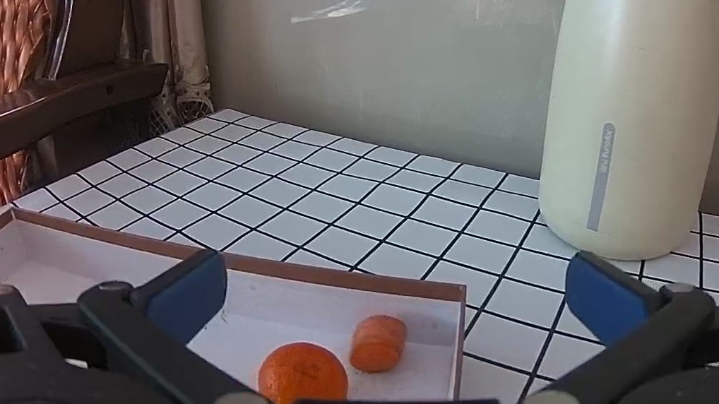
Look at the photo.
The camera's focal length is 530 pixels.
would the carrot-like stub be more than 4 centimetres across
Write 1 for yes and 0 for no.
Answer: 0
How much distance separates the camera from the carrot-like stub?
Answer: 25.4 centimetres
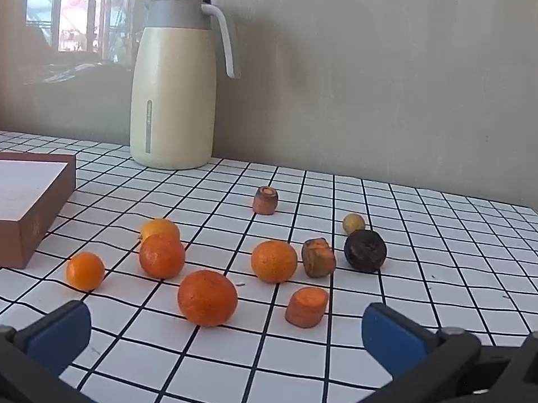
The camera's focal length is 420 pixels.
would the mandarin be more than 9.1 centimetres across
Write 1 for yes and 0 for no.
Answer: 0
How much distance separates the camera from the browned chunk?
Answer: 35.6 centimetres
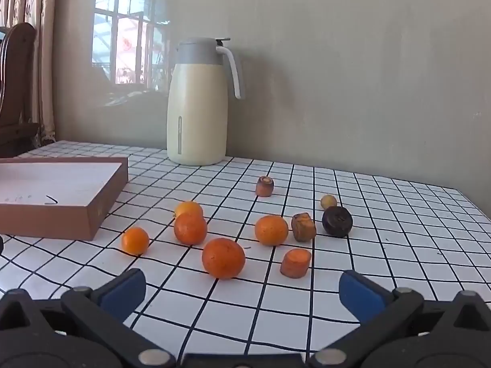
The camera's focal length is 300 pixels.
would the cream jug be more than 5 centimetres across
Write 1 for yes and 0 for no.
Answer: 1
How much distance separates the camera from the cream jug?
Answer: 58.4 centimetres
